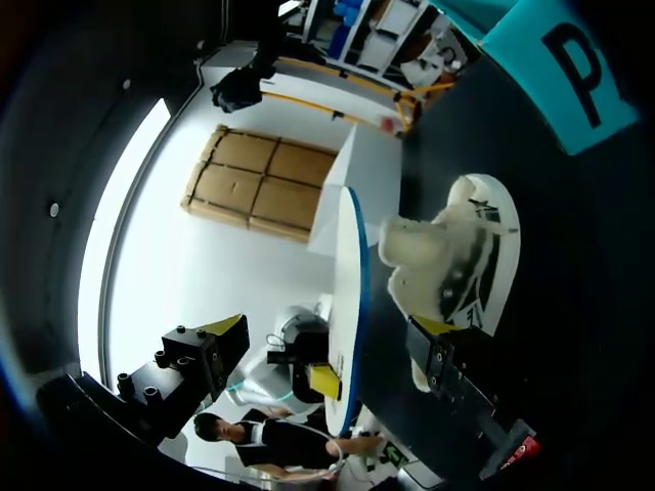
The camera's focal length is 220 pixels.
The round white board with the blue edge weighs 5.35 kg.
[request] Straight-line distance, the spot at pixel (182, 88) to the point at (415, 257)? (Unit: m) Leave out the unit.
[reply] 2.76
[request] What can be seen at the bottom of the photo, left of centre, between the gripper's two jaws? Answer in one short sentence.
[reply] It is a person with dark hair wearing a black top.
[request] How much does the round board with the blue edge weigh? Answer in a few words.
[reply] 5.35 kg
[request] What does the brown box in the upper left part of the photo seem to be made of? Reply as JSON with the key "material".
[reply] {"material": "cardboard"}
[request] From where the camera stands, is the point at (415, 257) or the spot at pixel (353, 80) closer?
[reply] point at (415, 257)
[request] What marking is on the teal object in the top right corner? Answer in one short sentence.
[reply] It has a large black letter P on it.
[request] Does the spot at pixel (319, 121) lie beyond 4 m of the camera? Write 1 for yes and 0 for no.
[reply] 0
